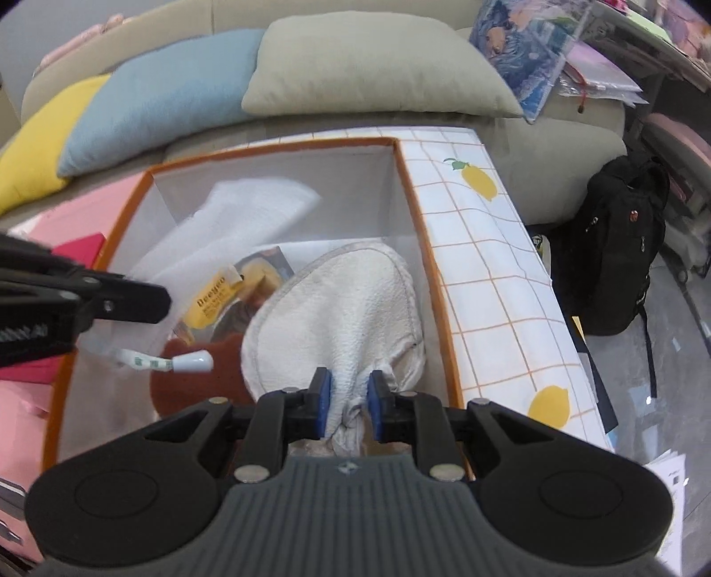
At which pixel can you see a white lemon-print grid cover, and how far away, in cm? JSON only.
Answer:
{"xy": [497, 275], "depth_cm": 30.1}

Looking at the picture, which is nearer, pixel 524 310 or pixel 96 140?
pixel 524 310

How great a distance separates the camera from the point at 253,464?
5.8 cm

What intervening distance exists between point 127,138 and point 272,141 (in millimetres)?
273

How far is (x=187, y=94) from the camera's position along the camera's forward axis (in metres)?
0.418

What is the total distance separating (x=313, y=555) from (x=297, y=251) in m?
0.288

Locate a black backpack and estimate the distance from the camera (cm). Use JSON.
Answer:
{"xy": [622, 248], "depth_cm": 50.4}

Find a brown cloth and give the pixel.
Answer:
(195, 381)

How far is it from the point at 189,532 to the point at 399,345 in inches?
5.03

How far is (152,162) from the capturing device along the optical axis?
489 mm

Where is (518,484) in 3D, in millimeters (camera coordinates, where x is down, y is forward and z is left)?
(34, 49, -31)

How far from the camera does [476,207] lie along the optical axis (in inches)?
14.06

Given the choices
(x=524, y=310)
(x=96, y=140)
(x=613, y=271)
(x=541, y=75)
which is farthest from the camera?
(x=613, y=271)

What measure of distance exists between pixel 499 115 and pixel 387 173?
36.1cm

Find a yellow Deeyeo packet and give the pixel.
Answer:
(213, 302)

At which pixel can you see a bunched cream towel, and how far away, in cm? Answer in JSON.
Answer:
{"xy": [342, 306], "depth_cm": 16.0}

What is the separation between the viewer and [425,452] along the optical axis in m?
0.064

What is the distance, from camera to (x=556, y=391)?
0.234 metres

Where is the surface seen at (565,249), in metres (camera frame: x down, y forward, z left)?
(-0.116, 0.649, -0.490)

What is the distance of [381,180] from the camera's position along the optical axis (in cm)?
26.3

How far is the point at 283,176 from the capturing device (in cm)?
25.2

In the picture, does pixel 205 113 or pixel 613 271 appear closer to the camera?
pixel 205 113
